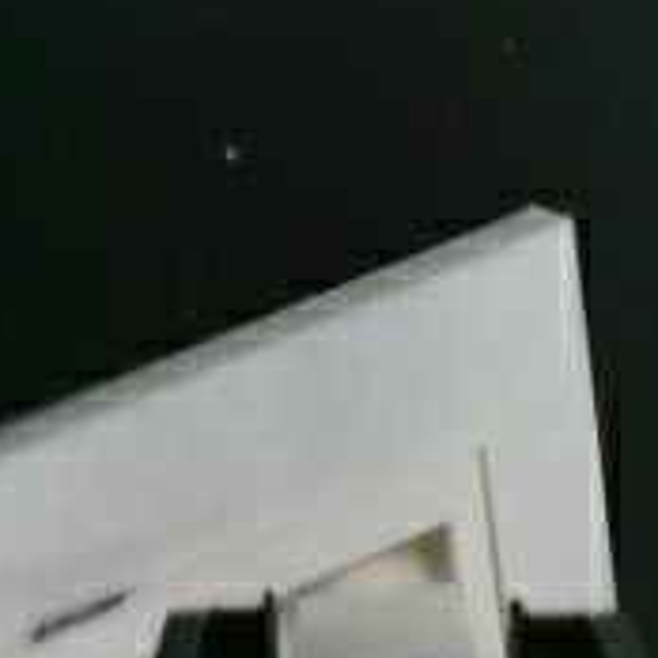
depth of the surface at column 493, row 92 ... 13 centimetres
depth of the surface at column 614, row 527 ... 14 centimetres
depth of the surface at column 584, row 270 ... 14 centimetres
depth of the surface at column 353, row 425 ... 11 centimetres
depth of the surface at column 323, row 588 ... 12 centimetres
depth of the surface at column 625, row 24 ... 13 centimetres
